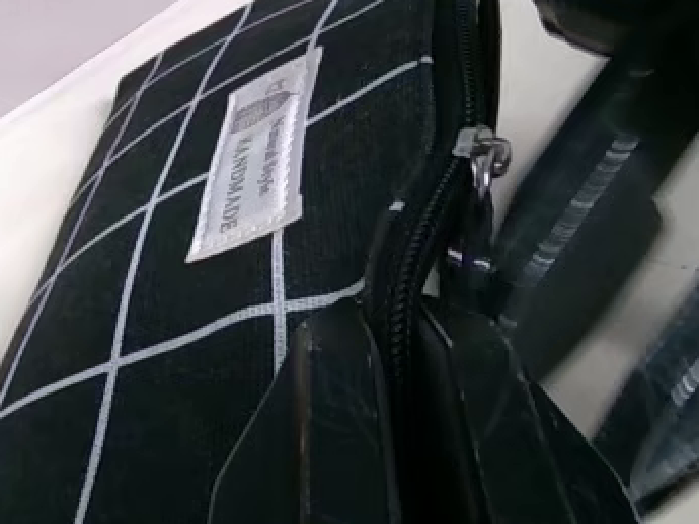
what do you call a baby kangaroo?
a joey
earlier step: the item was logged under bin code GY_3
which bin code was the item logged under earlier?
GY_3
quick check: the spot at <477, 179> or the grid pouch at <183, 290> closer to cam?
the spot at <477, 179>
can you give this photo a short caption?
gripper at a zippered pouch
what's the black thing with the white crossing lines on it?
a zippered pouch
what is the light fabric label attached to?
the label is on the front of the black checked pouch.
